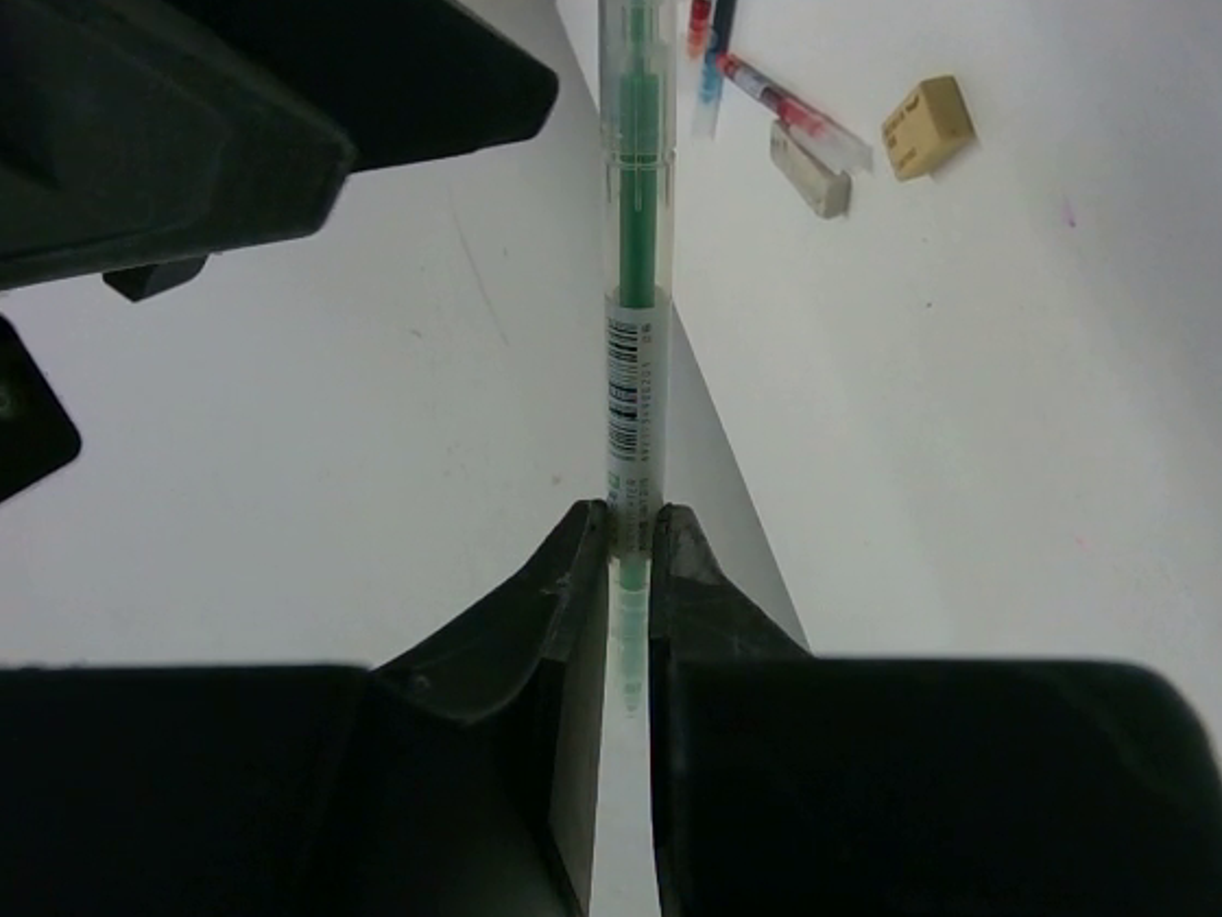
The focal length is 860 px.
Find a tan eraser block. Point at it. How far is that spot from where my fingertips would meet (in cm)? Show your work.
Where the fingertips would meet: pixel (631, 527), depth ≈ 14.9 cm
Tan eraser block: pixel (928, 127), depth ≈ 27.3 cm
Ahead = object depth - fingertip depth = 27.3 - 14.9 = 12.4 cm
Right of the fingertips ≈ 9.1 cm
Down from the fingertips ≈ -11.4 cm
Distance = sqrt(ahead^2 + right^2 + down^2) = sqrt(12.4^2 + 9.1^2 + (-11.4)^2) = 19.1 cm
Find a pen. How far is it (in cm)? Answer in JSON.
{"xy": [841, 149], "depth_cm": 34.5}
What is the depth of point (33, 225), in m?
0.096
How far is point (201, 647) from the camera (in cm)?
65.8
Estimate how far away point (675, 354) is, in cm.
75.5
